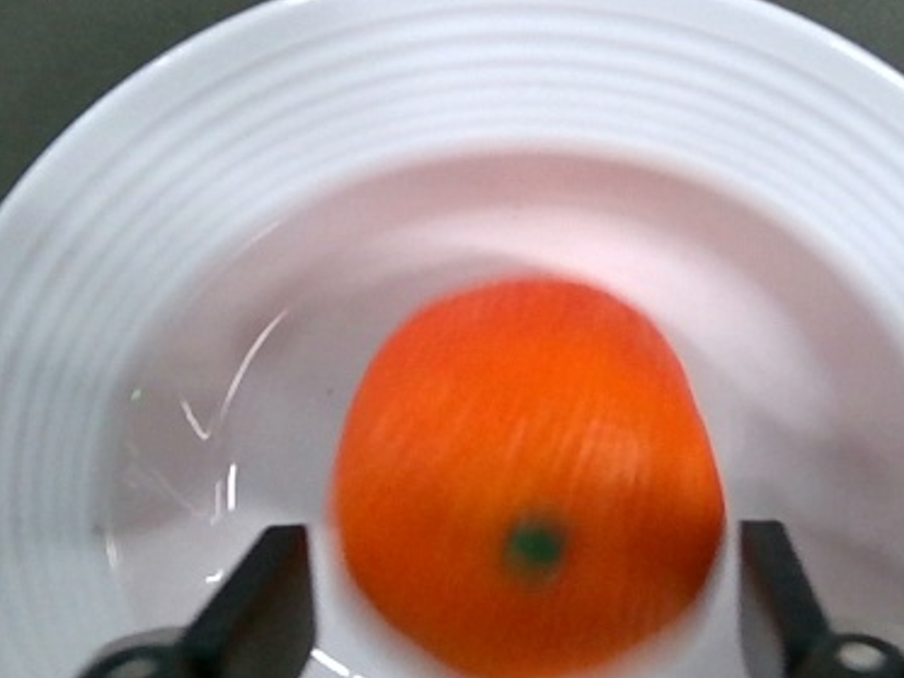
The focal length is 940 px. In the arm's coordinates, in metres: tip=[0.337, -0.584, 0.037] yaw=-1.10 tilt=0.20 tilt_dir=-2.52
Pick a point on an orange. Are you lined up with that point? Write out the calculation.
Orange: pixel (527, 500)
Spot straight below the gripper: (527, 600)
Offset right in the picture ~ 0.002 m
Offset up in the picture ~ 0.034 m
Picture right, in the arm's axes = (cos(yaw), sin(yaw)) = (cos(-1.10), sin(-1.10)) = (0.454, -0.891)
Picture up, in the arm's axes = (-sin(yaw), cos(yaw)) = (0.891, 0.454)
Move = offset right * picture right + offset up * picture up = 0.002 * (0.454, -0.891) + 0.034 * (0.891, 0.454) = (0.031, 0.014) m
Target = tip + move = (0.337, -0.584) + (0.031, 0.014) = (0.368, -0.570) m
Length of the move = sqrt(0.031**2 + 0.014**2) = 0.034 m
Lined up (within 0.02 m)? 0.034 >= 0.02, so no
